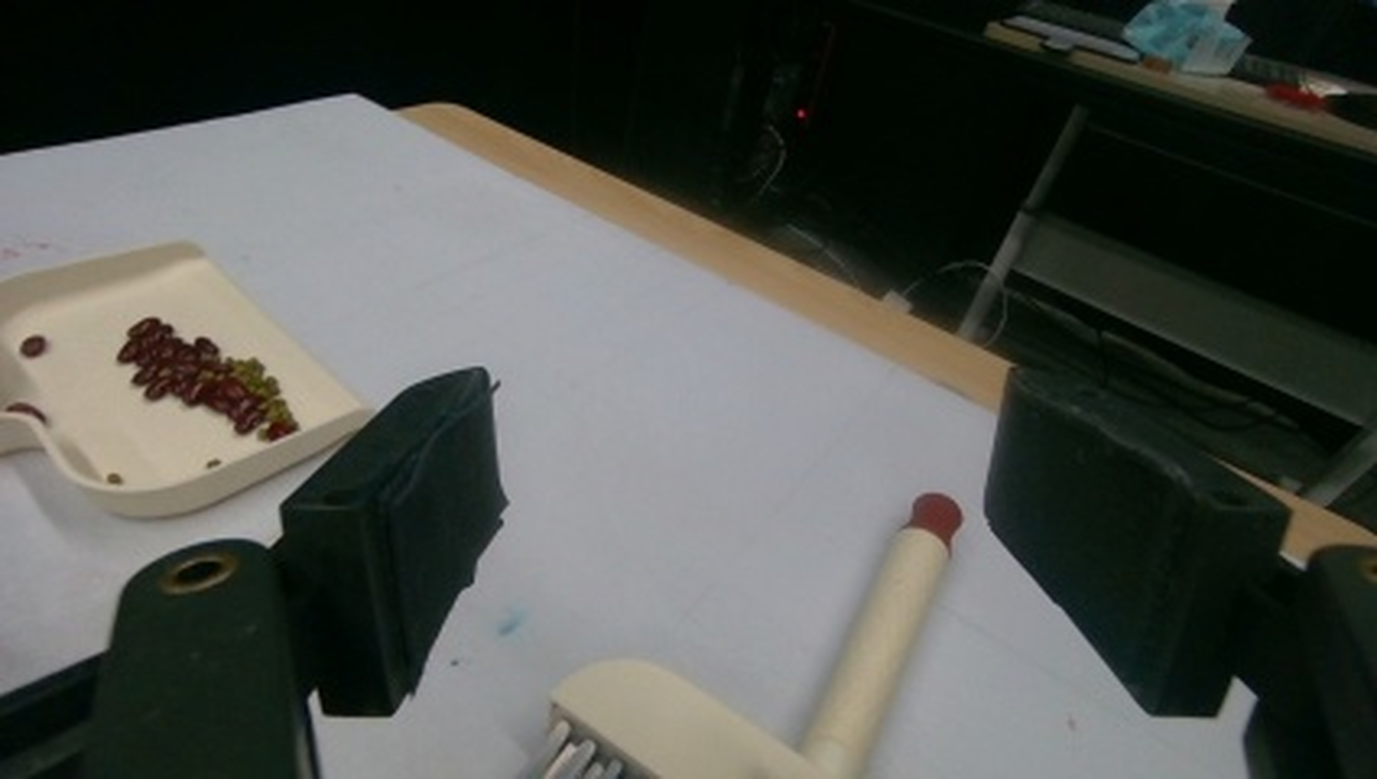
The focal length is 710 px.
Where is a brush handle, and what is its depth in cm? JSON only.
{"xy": [852, 709], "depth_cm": 23.0}
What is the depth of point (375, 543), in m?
0.066
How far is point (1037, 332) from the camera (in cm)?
183.6
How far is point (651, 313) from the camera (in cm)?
42.1
